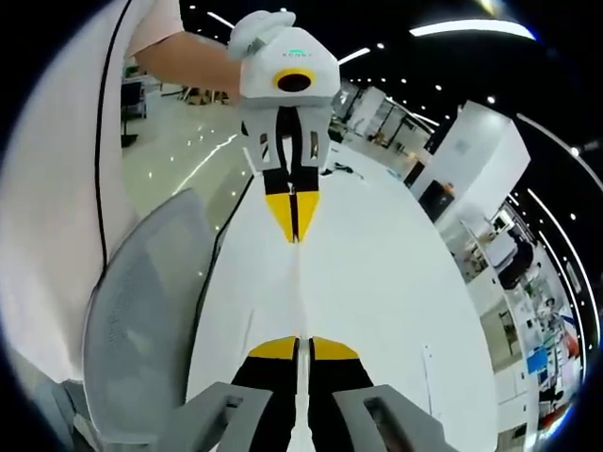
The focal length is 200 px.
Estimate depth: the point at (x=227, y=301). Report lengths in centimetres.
The depth is 36.0 cm.
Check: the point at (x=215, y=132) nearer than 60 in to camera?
no
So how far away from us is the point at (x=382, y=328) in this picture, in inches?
I'd say 17.9 in.
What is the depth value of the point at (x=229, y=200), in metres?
2.200 m from the camera.
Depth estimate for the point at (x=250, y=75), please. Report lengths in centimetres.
About 9.2 cm from the camera.
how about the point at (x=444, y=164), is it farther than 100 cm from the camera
yes
